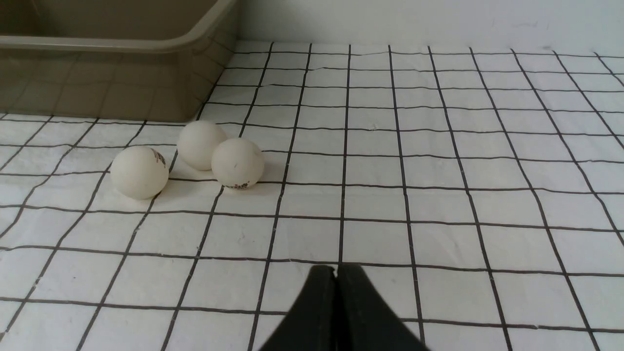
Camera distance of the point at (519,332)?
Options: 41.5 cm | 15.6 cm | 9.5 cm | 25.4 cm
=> 25.4 cm
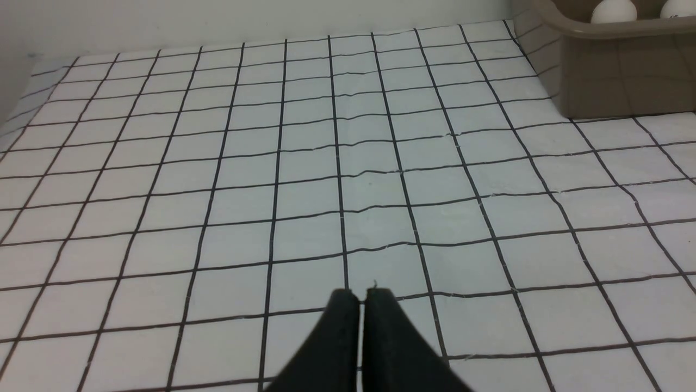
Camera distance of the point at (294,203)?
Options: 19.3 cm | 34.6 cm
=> 34.6 cm
